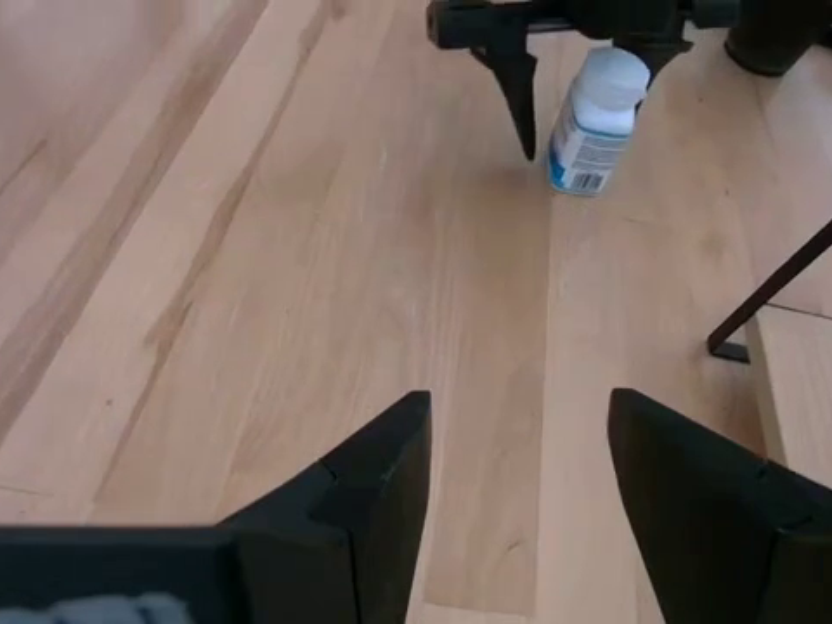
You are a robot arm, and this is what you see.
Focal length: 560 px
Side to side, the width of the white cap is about 3.9 cm.
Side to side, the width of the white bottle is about 4.6 cm.
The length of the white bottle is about 8.8 cm.
